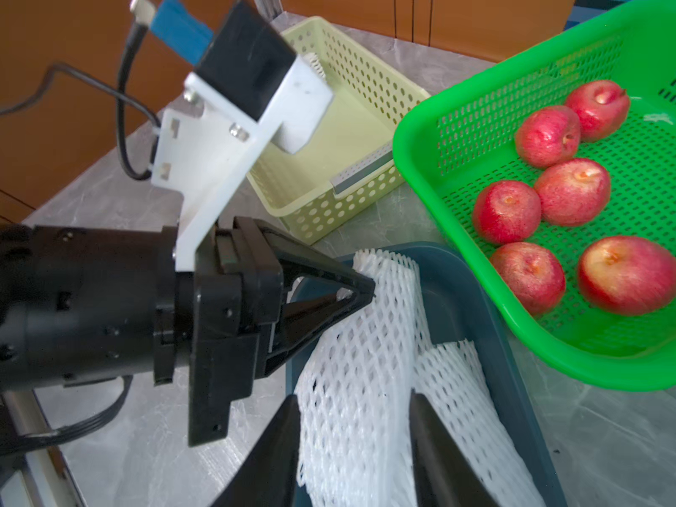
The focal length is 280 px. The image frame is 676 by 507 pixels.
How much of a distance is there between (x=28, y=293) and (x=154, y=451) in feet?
0.843

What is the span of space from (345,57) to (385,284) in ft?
1.154

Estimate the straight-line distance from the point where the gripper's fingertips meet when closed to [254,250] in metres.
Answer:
0.070

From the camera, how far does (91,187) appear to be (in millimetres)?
502

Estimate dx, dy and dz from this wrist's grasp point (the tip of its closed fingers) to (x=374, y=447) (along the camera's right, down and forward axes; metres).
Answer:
(0.016, 0.060, 0.077)

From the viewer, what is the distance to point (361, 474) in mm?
169

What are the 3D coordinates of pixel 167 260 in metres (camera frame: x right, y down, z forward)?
(-0.070, 0.003, 0.123)

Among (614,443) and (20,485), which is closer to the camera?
(614,443)

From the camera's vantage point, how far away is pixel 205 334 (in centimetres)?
10.8

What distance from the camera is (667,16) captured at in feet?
0.910

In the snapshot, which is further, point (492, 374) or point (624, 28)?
point (624, 28)

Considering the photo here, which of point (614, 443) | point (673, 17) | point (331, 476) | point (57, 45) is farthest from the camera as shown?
point (57, 45)

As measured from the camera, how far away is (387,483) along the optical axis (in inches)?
6.51

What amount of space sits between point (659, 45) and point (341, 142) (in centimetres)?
38.4

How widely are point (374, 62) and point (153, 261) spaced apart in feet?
1.156

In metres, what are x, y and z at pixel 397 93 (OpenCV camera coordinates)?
(0.074, -0.186, 0.346)

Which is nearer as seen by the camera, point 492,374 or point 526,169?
point 492,374

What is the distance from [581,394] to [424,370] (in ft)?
0.485

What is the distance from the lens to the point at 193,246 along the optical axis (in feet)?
0.401

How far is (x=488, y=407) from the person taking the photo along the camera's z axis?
0.190m

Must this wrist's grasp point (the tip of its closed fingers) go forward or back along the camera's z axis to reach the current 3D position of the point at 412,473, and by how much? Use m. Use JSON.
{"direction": "back", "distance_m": 0.025}

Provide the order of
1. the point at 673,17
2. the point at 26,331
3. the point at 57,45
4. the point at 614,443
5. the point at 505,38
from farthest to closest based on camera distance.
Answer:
the point at 57,45, the point at 505,38, the point at 673,17, the point at 614,443, the point at 26,331

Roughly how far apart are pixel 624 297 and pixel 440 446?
0.805ft

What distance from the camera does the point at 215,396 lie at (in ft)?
0.390

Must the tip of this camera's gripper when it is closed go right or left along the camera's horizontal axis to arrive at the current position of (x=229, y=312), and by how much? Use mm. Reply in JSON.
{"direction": "left", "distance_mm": 47}

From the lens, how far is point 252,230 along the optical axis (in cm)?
14.1

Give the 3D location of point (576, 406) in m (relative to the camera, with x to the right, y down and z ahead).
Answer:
(0.197, 0.118, 0.225)
